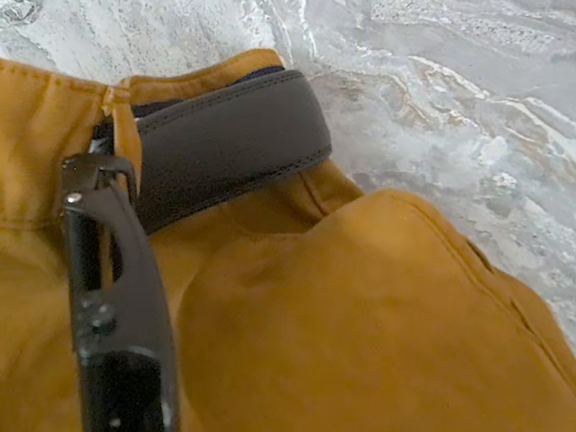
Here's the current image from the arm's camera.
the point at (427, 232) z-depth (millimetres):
223
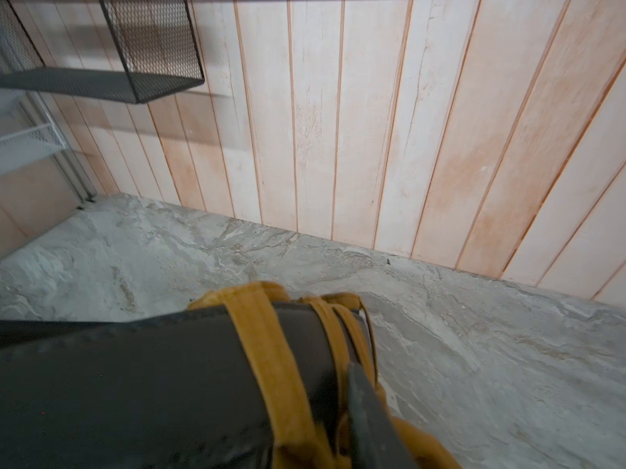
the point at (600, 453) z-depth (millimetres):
252
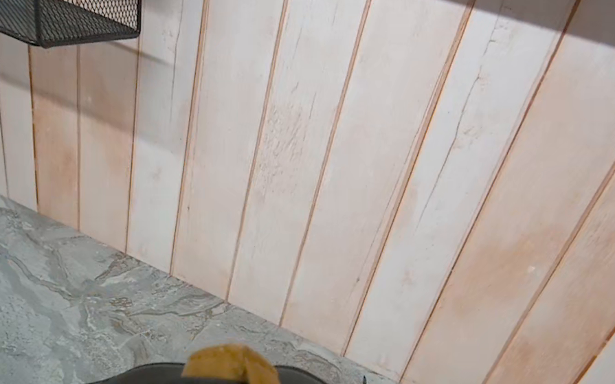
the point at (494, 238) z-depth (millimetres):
409
